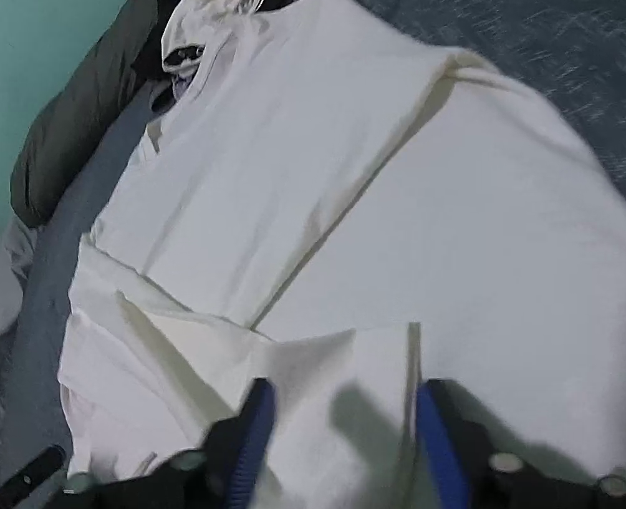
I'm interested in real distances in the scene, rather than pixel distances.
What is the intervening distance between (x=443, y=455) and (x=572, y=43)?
6.51 inches

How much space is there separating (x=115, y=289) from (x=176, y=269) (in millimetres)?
108

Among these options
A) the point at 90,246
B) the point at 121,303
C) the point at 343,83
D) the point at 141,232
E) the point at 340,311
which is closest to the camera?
the point at 340,311

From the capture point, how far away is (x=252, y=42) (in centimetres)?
32.0

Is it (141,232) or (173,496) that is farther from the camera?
(141,232)

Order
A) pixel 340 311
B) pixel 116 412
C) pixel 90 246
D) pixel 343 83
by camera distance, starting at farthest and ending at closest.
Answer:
pixel 90 246 > pixel 116 412 > pixel 343 83 > pixel 340 311

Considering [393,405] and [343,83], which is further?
[343,83]

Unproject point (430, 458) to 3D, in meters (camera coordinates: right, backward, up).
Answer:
(0.029, -0.084, -0.051)

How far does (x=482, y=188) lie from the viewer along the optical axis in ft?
0.401

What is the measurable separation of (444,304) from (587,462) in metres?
0.066

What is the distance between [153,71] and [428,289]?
1.884ft

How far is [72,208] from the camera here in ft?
2.640

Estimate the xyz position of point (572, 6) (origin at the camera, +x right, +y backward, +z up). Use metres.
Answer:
(0.117, -0.122, 0.123)

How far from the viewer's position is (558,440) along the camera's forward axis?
0.245ft

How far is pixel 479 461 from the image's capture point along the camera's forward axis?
68mm

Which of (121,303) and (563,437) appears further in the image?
(121,303)

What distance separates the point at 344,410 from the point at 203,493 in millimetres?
64

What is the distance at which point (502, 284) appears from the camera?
104 millimetres

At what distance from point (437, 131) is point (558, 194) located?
6.3cm

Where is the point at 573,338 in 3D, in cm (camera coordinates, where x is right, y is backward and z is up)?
(6.9, -8.3, -2.1)

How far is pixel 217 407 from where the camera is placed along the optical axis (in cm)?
17.0

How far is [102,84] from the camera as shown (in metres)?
0.748

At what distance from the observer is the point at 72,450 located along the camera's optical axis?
1.043 feet
